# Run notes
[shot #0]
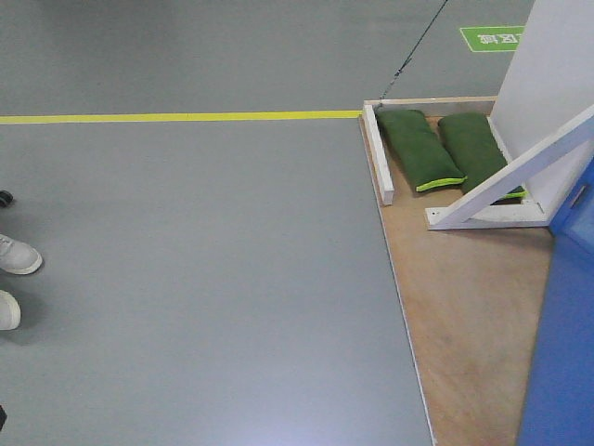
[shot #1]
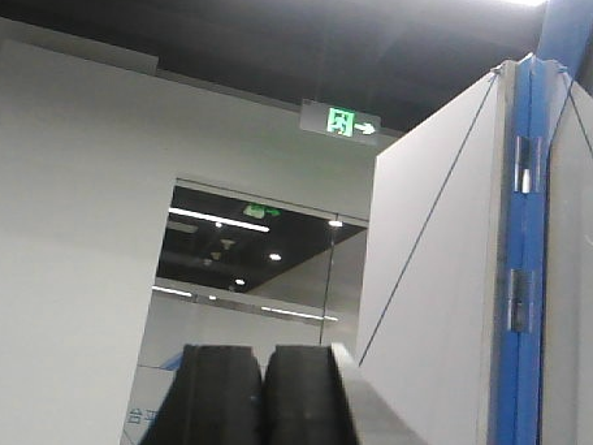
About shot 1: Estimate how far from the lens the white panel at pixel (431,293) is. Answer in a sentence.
The distance from the camera to the white panel at pixel (431,293) is 1.46 m.

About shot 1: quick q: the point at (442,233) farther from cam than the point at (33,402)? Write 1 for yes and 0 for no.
0

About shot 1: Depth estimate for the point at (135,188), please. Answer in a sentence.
The range from the camera to the point at (135,188) is 3.93 m.

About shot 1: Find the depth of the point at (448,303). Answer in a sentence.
The estimated depth of the point at (448,303) from the camera is 1.38 m.

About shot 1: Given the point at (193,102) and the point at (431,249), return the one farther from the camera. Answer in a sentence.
Of the point at (193,102) and the point at (431,249), the one with the larger depth is the point at (193,102).

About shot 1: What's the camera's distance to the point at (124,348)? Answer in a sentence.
The point at (124,348) appears at a camera distance of 3.68 m.

